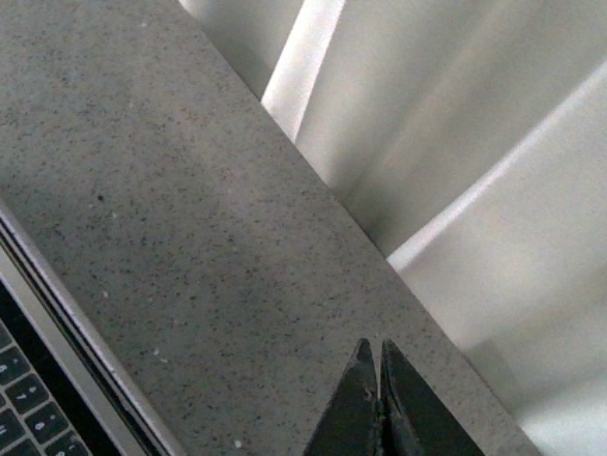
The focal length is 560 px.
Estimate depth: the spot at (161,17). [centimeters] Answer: The depth is 48.2 cm.
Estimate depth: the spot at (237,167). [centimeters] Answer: The depth is 43.1 cm.
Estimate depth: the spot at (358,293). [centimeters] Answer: The depth is 41.3 cm.
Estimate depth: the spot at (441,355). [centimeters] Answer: The depth is 41.1 cm.
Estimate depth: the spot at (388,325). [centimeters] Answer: The depth is 40.8 cm.
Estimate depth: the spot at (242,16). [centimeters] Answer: The depth is 47.1 cm.
